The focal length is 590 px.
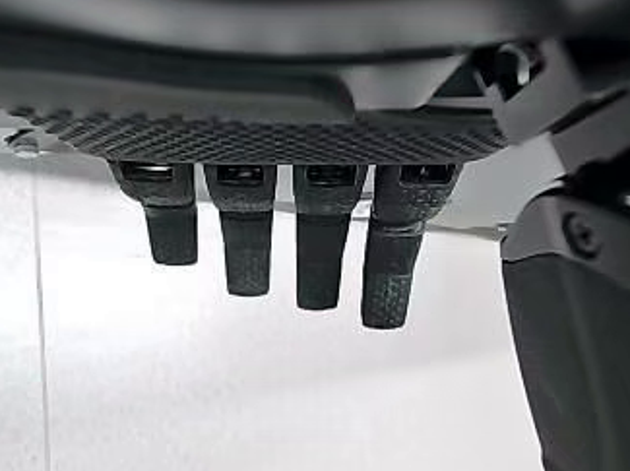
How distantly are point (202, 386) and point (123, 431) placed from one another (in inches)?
4.40

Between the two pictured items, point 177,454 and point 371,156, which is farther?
point 177,454

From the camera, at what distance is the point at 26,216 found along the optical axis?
1.769ft

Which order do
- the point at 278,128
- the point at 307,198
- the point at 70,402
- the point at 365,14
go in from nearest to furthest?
the point at 365,14 → the point at 278,128 → the point at 307,198 → the point at 70,402

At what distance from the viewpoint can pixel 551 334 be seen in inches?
3.02

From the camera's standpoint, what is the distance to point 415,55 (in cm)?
5.8

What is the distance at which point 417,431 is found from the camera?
3.228ft

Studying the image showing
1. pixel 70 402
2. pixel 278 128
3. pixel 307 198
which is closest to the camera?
pixel 278 128

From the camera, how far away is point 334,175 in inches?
4.49

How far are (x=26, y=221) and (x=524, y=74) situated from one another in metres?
0.554

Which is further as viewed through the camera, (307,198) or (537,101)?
(307,198)

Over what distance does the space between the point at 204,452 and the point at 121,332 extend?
0.179m

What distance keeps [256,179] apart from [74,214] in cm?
50.1

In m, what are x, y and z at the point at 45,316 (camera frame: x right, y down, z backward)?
(-0.255, 0.076, -0.537)

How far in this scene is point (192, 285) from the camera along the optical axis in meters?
0.669

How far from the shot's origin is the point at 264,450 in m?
0.720

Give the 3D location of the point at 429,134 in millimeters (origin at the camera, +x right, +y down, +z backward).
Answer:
(15, -13, -83)

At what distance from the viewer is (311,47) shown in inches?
2.25

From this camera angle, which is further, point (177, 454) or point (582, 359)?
point (177, 454)

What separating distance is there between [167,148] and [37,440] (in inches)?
20.78

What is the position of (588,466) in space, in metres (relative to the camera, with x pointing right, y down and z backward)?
(0.036, 0.030, -0.076)

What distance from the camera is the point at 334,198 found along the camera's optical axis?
0.427 ft
